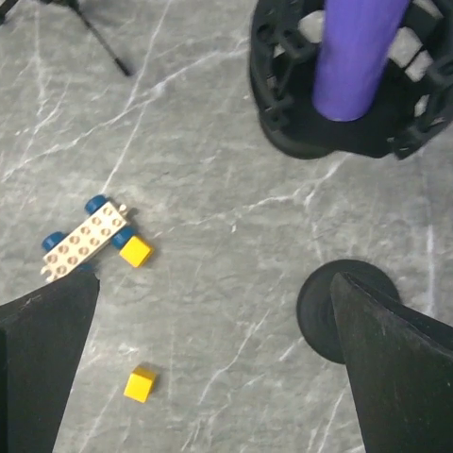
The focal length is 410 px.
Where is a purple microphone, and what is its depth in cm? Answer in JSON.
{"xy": [353, 48], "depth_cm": 17.4}
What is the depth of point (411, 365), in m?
0.08
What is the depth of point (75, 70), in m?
0.49
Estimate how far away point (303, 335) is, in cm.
45.8
